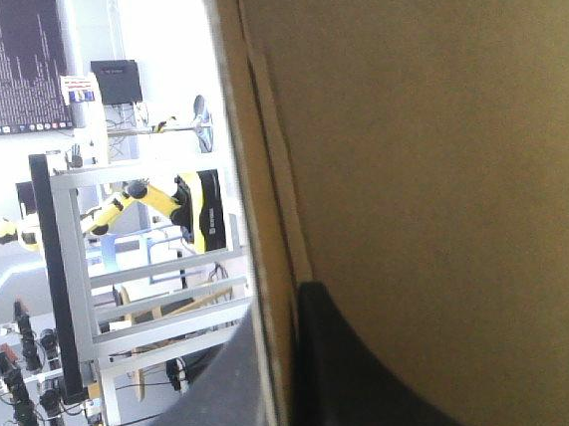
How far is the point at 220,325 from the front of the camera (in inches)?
75.11

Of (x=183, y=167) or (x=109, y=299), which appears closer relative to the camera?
(x=183, y=167)

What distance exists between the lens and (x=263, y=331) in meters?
0.091

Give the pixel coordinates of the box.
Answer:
(450, 175)

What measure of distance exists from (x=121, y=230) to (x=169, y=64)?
1.421m

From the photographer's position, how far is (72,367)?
4.999 ft

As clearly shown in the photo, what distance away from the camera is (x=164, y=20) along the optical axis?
150.43 inches

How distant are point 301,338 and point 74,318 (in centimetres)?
160.4

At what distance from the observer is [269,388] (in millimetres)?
76

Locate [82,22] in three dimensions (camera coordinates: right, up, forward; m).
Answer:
(-1.816, 1.719, 4.403)

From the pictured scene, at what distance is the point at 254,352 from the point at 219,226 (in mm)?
2621

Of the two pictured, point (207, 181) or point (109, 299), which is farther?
point (109, 299)

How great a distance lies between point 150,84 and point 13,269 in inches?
80.58

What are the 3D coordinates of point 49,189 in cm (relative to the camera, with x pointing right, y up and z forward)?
(-69.2, 7.0, 146.4)

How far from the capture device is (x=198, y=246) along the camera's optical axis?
2774 mm

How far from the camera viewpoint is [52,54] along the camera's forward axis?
4324mm

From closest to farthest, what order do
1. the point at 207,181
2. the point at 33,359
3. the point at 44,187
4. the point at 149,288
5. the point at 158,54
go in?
the point at 44,187
the point at 33,359
the point at 207,181
the point at 149,288
the point at 158,54

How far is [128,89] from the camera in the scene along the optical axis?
4489 mm
